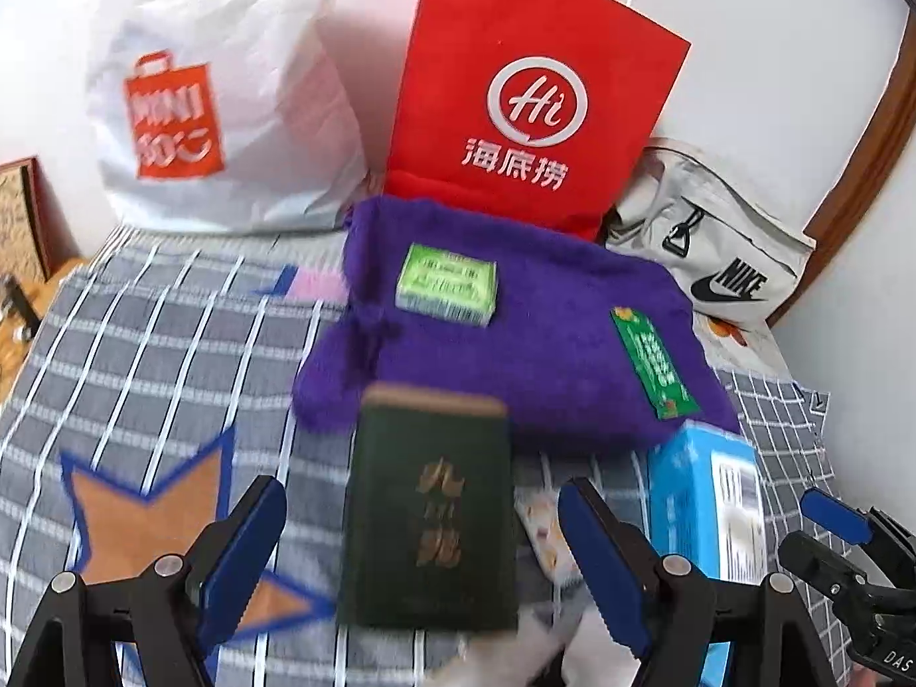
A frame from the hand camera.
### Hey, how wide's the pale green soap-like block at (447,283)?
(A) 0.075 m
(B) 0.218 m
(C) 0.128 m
A

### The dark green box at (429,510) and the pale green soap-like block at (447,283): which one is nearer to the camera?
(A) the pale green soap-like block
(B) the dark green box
B

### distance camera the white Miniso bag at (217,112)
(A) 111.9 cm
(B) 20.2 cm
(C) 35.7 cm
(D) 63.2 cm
B

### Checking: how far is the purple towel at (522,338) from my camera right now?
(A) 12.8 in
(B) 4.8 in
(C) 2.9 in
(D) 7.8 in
A

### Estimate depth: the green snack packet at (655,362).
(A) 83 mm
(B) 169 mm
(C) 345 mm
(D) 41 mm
C

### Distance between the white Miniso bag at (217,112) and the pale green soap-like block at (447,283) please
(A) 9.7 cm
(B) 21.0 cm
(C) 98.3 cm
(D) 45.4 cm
B

